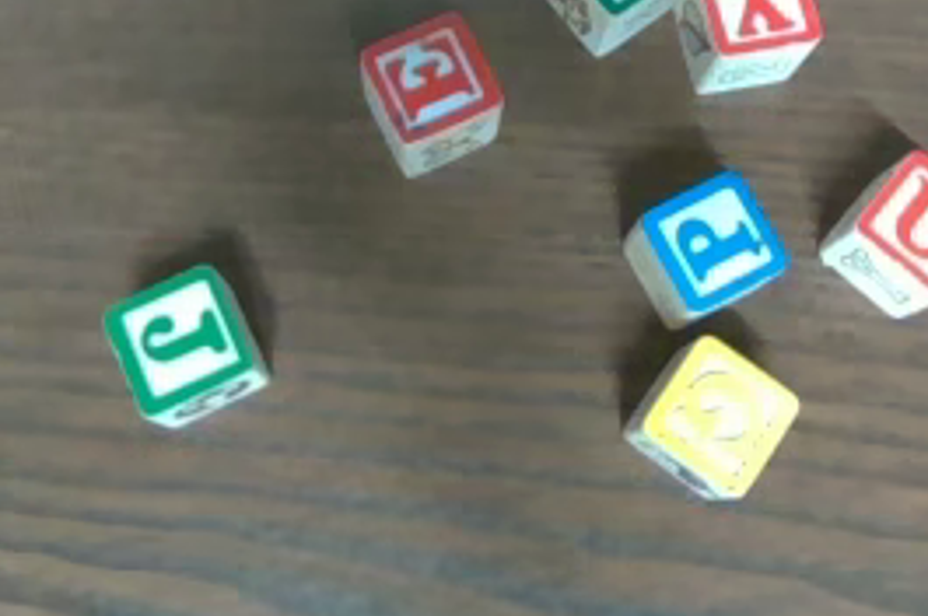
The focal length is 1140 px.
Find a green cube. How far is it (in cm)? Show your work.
Pixel: (176, 330)
Edge pixels: (155, 284), (213, 412)
Size in the image = √((213 − 155)² + (412 − 284)²) = 141 px
Real size ≈ 3.5 cm
Depth = focal length × real size / size in the image = 1140 × 3.5 / 141 = 28.3 cm
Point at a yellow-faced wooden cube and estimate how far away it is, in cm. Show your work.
Pixel: (716, 418)
Edge pixels: (660, 382), (768, 459)
Size in the image = √((768 − 660)² + (459 − 382)²) = 133 px
Real size ≈ 3.2 cm
Depth = focal length × real size / size in the image = 1140 × 3.2 / 133 = 27.4 cm
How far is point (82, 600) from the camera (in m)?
0.294
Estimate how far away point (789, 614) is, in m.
0.301
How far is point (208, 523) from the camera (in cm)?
30.0
